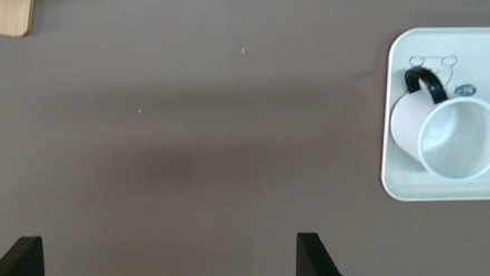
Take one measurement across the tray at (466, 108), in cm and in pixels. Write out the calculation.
Physical size ≈ 22.2 cm
Edges: (466, 28), (466, 198)
Size in the image = 198 - 28 = 170 px
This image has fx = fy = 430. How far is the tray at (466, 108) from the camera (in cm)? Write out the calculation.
Depth = focal length × physical size / size in the image = 430 × 22.2 / 170 = 56.2 cm
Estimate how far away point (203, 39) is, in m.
0.52
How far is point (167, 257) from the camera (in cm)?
56.6
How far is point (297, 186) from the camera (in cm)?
55.2
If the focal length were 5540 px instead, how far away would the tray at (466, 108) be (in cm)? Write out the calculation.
Depth = focal length × physical size / size in the image = 5540 × 22.2 / 170 = 723.5 cm
